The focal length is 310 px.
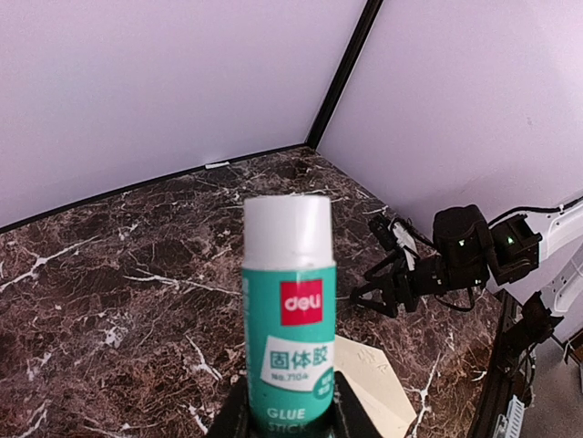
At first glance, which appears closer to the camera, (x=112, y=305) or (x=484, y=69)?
(x=112, y=305)

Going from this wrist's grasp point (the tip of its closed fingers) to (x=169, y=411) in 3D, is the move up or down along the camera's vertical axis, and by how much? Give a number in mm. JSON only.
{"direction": "down", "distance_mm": 157}

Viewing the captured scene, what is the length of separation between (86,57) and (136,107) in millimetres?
132

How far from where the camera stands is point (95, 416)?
0.25 metres

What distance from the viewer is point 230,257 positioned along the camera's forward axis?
490 mm

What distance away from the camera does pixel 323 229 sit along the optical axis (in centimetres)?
7.1

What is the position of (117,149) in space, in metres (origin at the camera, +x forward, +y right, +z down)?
(0.484, -0.289, -0.124)

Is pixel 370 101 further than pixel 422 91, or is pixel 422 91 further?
pixel 370 101

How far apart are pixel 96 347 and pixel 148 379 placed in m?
0.07

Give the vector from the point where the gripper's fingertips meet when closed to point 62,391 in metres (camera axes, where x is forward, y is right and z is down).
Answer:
(0.156, -0.247, 0.134)

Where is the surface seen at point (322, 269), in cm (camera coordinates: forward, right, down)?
(6.8, 0.9, 1.1)

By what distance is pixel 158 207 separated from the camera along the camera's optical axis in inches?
20.31

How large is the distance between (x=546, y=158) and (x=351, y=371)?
0.65m

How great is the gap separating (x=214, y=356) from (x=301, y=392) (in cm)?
33.1

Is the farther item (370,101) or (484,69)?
(370,101)

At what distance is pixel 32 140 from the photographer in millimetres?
346

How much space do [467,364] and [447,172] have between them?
0.48 m

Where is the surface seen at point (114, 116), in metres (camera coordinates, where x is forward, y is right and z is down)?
(0.440, -0.276, -0.169)

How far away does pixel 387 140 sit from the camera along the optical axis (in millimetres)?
822

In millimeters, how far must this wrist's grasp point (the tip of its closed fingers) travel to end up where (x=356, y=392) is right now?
348

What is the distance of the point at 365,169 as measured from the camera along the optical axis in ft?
2.93

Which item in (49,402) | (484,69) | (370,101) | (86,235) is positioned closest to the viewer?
(49,402)

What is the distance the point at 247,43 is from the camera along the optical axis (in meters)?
0.54

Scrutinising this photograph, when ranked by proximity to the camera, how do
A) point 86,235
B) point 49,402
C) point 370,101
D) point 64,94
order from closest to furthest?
point 49,402
point 64,94
point 86,235
point 370,101

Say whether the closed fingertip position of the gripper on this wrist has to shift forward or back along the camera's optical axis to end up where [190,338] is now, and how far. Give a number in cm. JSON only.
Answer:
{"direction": "forward", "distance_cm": 27.3}

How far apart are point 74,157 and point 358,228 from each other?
574mm

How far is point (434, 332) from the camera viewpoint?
19.97 inches
